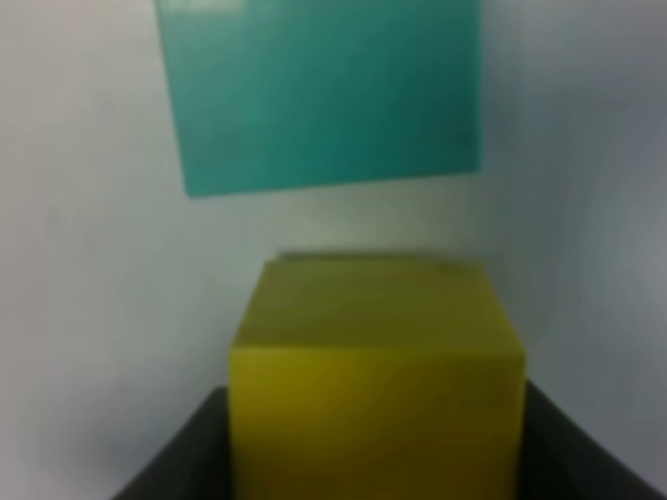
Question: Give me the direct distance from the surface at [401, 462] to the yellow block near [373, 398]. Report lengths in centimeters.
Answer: 1.2 centimeters

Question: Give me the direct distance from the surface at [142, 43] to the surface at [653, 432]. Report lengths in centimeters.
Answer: 10.3 centimeters

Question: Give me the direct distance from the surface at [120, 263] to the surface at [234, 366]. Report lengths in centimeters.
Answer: 4.3 centimeters

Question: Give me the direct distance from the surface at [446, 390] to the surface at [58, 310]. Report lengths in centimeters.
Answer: 7.9 centimeters

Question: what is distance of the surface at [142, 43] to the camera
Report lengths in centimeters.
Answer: 12.5 centimeters

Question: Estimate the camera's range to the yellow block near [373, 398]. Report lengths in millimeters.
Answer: 108 millimeters

